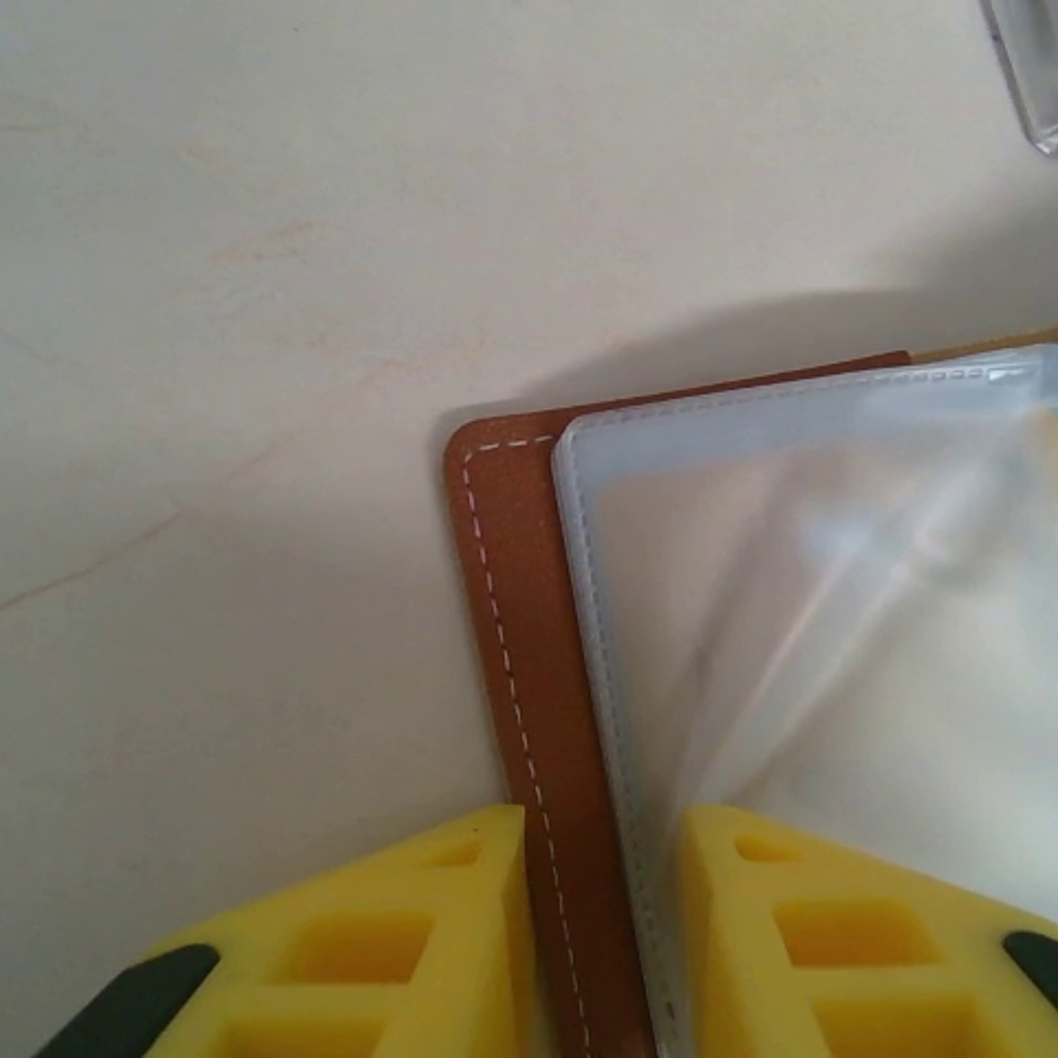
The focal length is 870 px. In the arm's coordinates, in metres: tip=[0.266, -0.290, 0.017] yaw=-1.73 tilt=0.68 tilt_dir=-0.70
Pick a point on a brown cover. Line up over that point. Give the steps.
Brown cover: pixel (516, 640)
Going straight down, the gripper lands at: (608, 850)
Error right in the picture ≈ -0.010 m
Error up in the picture ≈ 0.023 m
Picture right, in the arm's axes = (cos(yaw), sin(yaw)) = (cos(-1.73), sin(-1.73)) = (-0.159, -0.987)
Picture up, in the arm's axes = (-sin(yaw), cos(yaw)) = (0.987, -0.159)
Move = error right × picture right + error up × picture up = -0.010 × (-0.159, -0.987) + 0.023 × (0.987, -0.159) = (0.024, 0.006) m
New position = tip + move = (0.266, -0.290) + (0.024, 0.006) = (0.290, -0.284) m
Distance to move = √(0.024² + 0.006²) = 0.025 m
Already lined up (within 0.02 m)? 0.025 ≥ 0.02, so no
